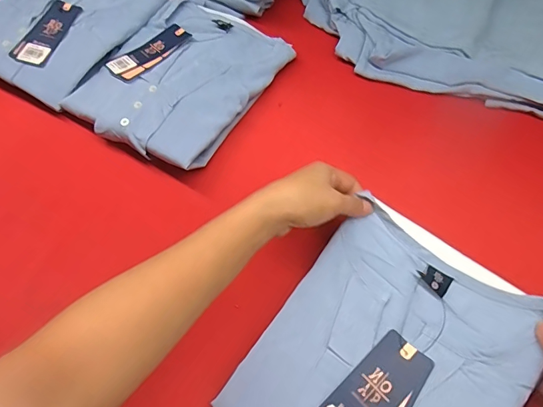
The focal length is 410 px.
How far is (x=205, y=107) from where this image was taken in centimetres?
50.1

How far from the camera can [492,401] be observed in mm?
352

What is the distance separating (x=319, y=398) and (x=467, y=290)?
0.551ft

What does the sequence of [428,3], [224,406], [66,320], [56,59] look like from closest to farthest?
[66,320] → [224,406] → [56,59] → [428,3]

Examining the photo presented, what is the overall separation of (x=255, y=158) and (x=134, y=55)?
0.755 feet

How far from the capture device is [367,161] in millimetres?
532

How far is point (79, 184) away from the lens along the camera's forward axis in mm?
475

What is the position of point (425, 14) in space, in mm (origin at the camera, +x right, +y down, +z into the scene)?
(218, -267, 588)

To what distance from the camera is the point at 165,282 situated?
0.31m

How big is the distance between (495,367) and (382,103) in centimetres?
34.3

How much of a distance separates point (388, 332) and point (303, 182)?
0.15 meters

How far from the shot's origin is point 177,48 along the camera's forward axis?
1.805 feet

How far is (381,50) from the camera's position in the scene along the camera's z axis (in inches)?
22.42

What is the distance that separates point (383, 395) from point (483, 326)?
109 mm

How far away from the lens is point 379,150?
21.17 inches

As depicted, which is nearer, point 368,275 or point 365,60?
point 368,275

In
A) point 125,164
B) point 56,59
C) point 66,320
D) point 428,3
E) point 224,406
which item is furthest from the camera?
point 428,3

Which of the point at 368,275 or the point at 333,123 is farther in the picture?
the point at 333,123

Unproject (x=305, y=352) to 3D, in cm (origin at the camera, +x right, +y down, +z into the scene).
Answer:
(3.0, 13.5, 37.4)

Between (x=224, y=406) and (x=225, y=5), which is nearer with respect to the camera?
(x=224, y=406)

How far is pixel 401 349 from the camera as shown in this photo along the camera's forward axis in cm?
36.9

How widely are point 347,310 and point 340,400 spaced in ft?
0.25

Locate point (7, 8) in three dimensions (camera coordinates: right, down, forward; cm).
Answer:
(-38.5, -28.5, 57.0)
